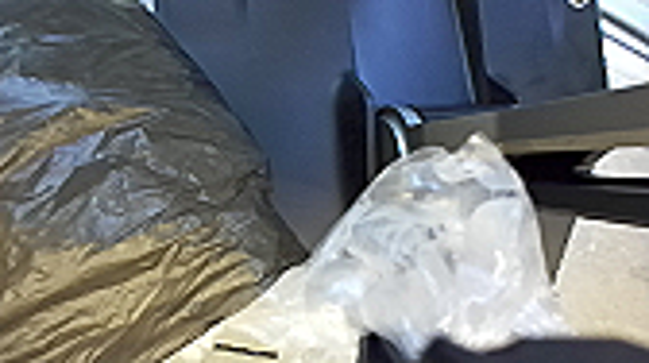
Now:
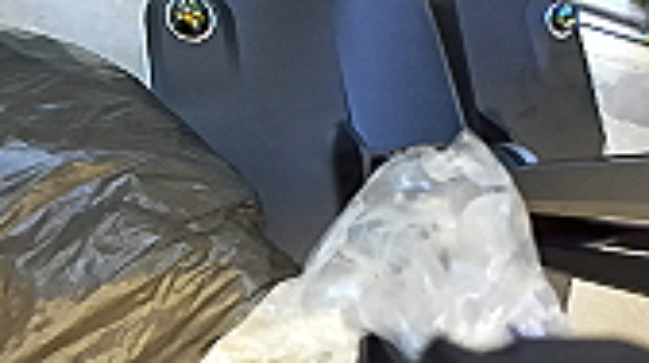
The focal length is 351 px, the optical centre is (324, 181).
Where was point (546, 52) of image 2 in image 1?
[561, 20]
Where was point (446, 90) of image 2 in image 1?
[455, 52]
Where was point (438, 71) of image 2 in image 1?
[449, 31]
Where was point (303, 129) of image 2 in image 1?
[308, 75]
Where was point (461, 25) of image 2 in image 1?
out of view
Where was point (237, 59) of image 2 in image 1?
out of view
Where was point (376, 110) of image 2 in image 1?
[384, 64]
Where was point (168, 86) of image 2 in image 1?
[172, 12]
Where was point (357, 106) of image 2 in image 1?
[364, 59]
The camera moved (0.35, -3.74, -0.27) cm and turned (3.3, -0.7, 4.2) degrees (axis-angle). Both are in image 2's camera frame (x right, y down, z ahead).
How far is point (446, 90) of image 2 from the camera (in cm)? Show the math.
Same point in image 1: (455, 52)
Lens distortion: small
With the camera's turn undone = (455, 52) rotated by (-3.3, 0.7, -4.2) degrees = (448, 65)
Disparity in y = 65 - 90 = -25 px
Pixels from centre = 65 - 181 = -116 px
Depth = (focal length × move down - pixels from centre × move ahead) / disparity = (351 × (-3.74) - (-116) × (-0.27)) / (-25) = (-1312.74 - 31.32) / (-25) = -1344.06 / (-25) = 53.8 cm
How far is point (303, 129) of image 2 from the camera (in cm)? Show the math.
Same point in image 1: (308, 75)
Lens distortion: small
With the camera's turn undone = (308, 75) rotated by (-3.3, 0.7, -4.2) degrees = (306, 98)
Disparity in y = 98 - 129 = -31 px
Pixels from centre = 98 - 181 = -83 px
Depth = (focal length × move down - pixels from centre × move ahead) / disparity = (351 × (-3.74) - (-83) × (-0.27)) / (-31) = (-1312.74 - 22.41) / (-31) = -1335.15 / (-31) = 43.1 cm
